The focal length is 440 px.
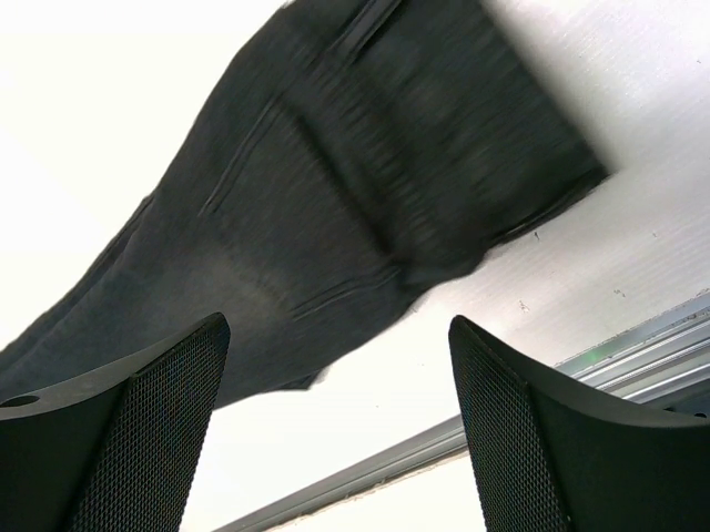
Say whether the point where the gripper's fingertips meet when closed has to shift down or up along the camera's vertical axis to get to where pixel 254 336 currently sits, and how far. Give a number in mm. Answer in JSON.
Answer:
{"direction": "down", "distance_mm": 34}

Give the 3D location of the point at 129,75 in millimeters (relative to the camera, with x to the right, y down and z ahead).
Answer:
(-161, -140, 305)

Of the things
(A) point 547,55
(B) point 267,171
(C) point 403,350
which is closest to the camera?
(A) point 547,55

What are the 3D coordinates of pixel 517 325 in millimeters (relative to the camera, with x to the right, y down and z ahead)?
(108, 35, 290)

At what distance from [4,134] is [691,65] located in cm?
49.9

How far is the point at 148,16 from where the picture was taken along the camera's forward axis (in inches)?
11.00

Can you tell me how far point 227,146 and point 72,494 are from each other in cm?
25.1

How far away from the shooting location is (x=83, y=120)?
0.339 m

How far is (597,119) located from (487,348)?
17.1 centimetres

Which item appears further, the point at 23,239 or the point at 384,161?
the point at 23,239

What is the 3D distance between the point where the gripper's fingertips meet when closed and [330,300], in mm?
154

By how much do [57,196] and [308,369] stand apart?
27.9 cm

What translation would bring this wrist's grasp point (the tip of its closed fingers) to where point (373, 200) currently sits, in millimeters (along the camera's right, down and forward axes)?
(17, -60, 114)

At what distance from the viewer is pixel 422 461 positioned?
0.387 m

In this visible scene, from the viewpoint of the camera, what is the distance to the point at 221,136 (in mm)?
285

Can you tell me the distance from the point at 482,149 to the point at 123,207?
0.297m

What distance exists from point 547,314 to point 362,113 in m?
0.170

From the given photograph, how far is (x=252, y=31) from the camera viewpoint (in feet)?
0.854

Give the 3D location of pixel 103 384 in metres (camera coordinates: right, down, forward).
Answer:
(-0.050, 0.022, 0.086)

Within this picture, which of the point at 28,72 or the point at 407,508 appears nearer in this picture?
the point at 28,72

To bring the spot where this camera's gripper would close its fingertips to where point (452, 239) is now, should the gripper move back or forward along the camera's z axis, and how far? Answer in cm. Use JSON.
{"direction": "forward", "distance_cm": 11.4}

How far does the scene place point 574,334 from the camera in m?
0.279

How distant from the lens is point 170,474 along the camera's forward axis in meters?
0.103

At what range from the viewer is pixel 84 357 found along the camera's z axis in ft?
1.559

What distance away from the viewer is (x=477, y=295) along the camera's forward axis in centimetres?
28.9

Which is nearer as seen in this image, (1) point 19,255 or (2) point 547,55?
(2) point 547,55

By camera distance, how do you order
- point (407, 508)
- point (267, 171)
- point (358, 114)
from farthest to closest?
point (407, 508) → point (267, 171) → point (358, 114)
